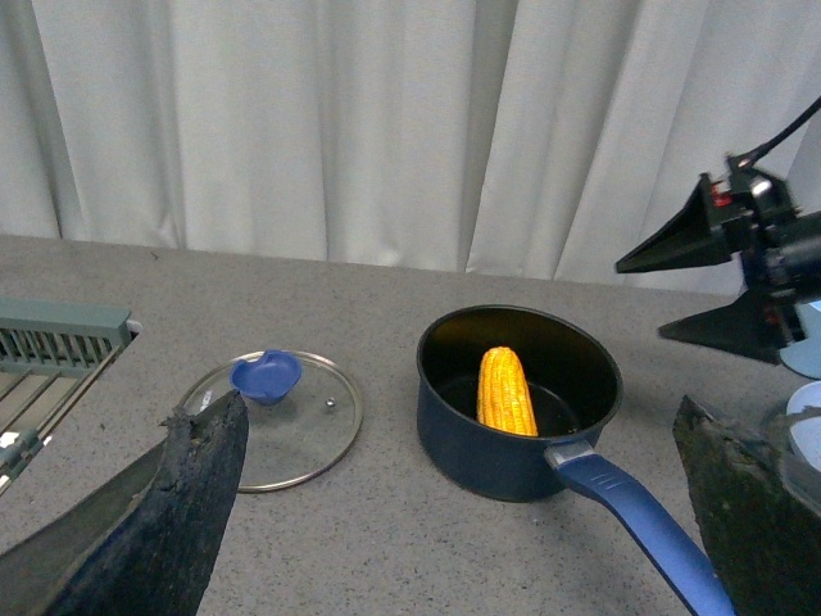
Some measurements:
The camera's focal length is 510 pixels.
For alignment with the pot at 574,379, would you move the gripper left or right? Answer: Right!
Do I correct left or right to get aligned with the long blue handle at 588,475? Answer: Right for the long blue handle at 588,475.
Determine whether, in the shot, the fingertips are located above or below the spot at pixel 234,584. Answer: The fingertips appear above the spot at pixel 234,584 in the shot.
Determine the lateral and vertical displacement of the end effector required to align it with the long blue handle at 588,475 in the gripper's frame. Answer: Shift 11 cm to the right and 19 cm down.
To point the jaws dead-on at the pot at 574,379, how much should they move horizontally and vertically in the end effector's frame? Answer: The sideways and vertical offset from the gripper's axis to the pot at 574,379 is 14 cm to the right and 22 cm down.
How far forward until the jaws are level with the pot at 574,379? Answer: Around 31 cm to go.
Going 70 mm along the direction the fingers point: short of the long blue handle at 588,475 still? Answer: yes
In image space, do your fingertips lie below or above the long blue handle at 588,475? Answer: In the picture, the fingertips are above the long blue handle at 588,475.
